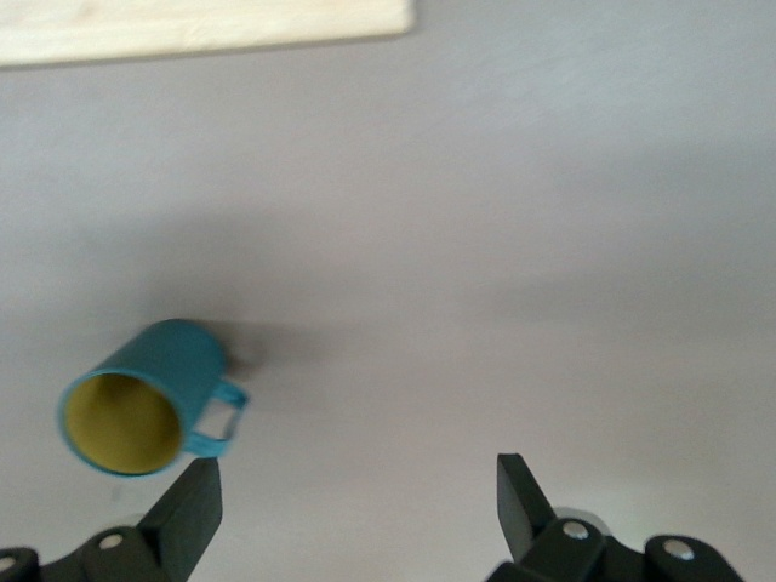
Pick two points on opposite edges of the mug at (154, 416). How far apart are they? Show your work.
True size ≈ 8.1 cm
Edge pixels: (120, 350), (176, 457)
Size in the image = √((176 - 120)² + (457 - 350)²) = 121 px
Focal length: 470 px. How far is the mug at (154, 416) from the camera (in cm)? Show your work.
Distance = focal length · true size / size in the image = 470 · 8.1 / 121 = 31.5 cm
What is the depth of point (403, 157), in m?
0.34
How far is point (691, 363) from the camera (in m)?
0.40
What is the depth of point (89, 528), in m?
0.43
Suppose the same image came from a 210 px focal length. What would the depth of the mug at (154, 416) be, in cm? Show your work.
Distance = focal length · true size / size in the image = 210 · 8.1 / 121 = 14.1 cm
